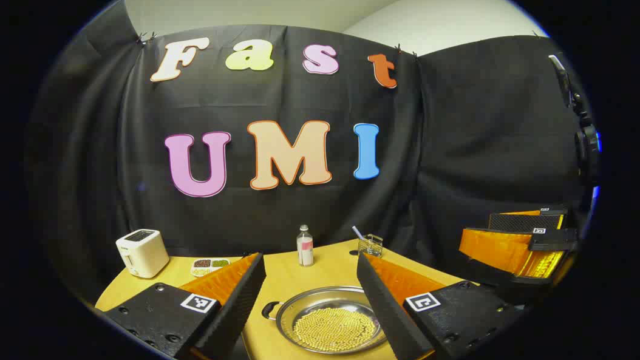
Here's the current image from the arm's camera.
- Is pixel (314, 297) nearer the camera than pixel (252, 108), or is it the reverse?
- Pixel (314, 297)
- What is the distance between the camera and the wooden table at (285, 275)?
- 59.8 cm
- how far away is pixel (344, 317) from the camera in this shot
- 34.7 cm
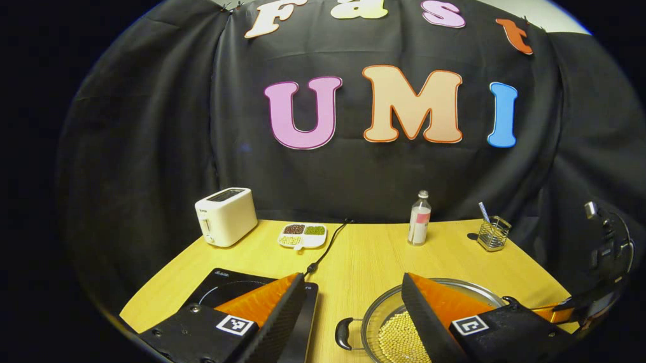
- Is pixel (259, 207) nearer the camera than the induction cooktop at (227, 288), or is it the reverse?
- The induction cooktop at (227, 288)
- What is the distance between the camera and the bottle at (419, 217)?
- 52.6 cm
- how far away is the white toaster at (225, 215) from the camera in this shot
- 57.4 cm
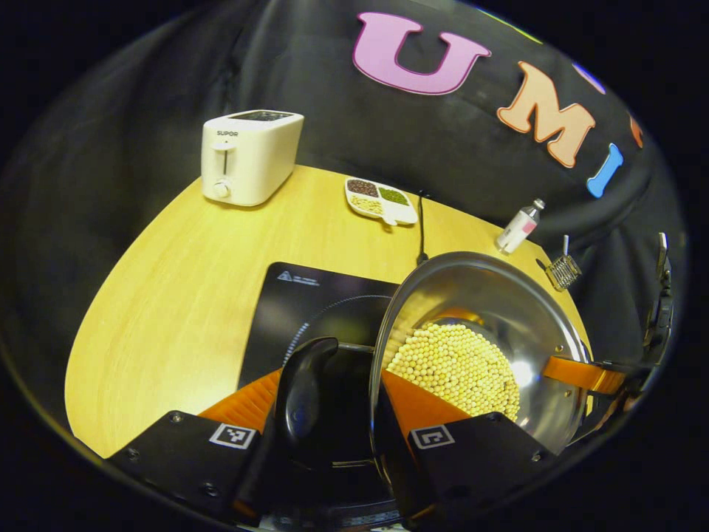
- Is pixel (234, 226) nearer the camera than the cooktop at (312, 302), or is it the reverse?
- The cooktop at (312, 302)
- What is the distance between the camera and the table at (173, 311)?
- 19.8 cm
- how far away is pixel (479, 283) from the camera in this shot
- 19.8 cm
